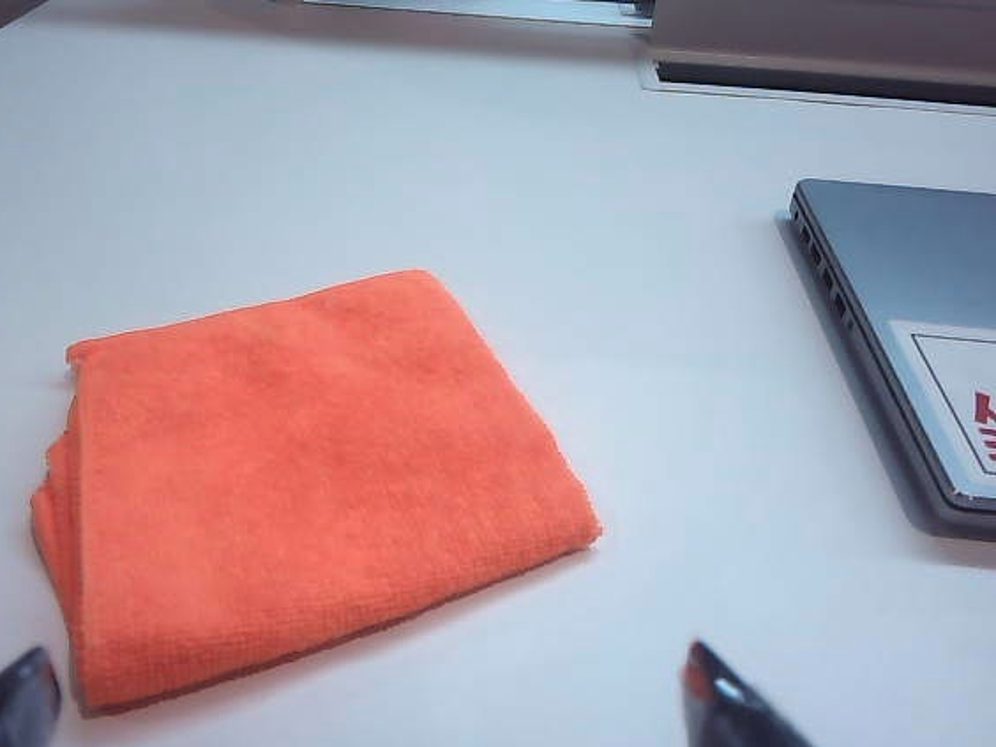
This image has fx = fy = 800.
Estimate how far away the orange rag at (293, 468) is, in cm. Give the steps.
Physical size ≈ 16.5 cm
Edge pixels: (37, 546), (525, 398)
Apparent size = sqrt((525 - 37)^2 + (546 - 398)^2) = 510 px
Distance = focal length * physical size / apparent size = 800 * 16.5 / 510 = 25.9 cm
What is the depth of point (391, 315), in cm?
32.7
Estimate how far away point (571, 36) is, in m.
0.694
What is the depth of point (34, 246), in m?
0.390
